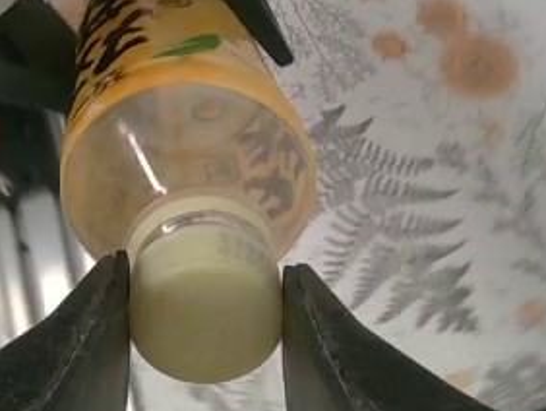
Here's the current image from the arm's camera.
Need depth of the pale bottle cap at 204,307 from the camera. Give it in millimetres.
~137 mm
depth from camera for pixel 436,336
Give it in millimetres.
~424 mm
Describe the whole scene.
Two dark gripper fingers at the bottom are on either side of a pale, rounded cap on a see-through bottle with a yellow-orange printed wrap. Another dark gripper-like part is near the bottle at the upper left. Behind it is a whitish surface printed with grey fern leaves and orange-brown spots.
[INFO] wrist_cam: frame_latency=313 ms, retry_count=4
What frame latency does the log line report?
The log line reports a frame latency of 313 ms.
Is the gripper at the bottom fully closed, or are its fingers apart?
Fingers apart, around an object
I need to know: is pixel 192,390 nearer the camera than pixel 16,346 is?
No
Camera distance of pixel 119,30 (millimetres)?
~196 mm
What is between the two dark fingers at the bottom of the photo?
A pale, rounded cap
